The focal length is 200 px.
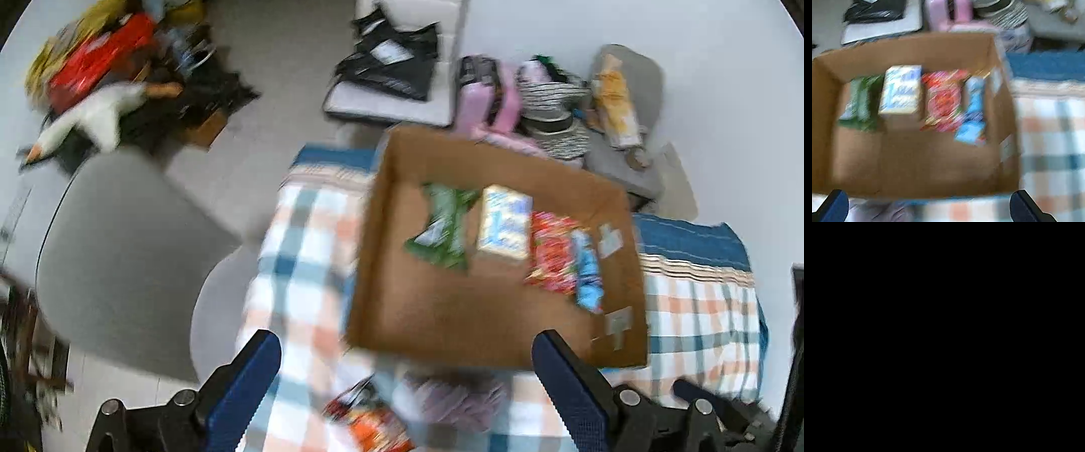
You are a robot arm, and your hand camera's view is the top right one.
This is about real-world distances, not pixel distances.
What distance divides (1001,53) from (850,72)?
285mm

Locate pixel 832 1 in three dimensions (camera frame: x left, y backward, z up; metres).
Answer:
(1.296, -1.860, 1.340)

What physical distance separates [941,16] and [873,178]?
0.894 meters

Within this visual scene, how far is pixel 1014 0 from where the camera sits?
90.6 cm

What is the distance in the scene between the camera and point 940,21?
0.991 metres

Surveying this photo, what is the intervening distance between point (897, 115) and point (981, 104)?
0.447ft

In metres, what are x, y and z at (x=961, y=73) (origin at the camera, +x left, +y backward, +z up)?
(-0.023, -0.356, 0.066)

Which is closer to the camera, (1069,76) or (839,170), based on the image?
(839,170)

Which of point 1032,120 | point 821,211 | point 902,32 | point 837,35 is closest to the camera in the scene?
point 821,211

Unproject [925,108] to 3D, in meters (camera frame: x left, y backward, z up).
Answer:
(0.039, -0.354, 0.004)

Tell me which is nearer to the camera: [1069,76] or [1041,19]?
[1069,76]

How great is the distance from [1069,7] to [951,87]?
39.23 inches

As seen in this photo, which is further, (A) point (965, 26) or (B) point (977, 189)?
(A) point (965, 26)

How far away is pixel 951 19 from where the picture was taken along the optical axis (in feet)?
3.279

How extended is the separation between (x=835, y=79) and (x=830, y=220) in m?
0.382

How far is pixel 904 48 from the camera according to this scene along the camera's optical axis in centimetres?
33.5

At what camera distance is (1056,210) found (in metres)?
0.278

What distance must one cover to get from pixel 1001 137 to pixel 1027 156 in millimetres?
65

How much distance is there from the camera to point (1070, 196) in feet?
0.938

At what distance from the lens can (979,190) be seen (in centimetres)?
30.1

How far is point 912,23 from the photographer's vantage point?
0.904m

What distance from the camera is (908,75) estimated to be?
0.347m

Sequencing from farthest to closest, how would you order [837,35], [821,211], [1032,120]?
[837,35] > [1032,120] > [821,211]
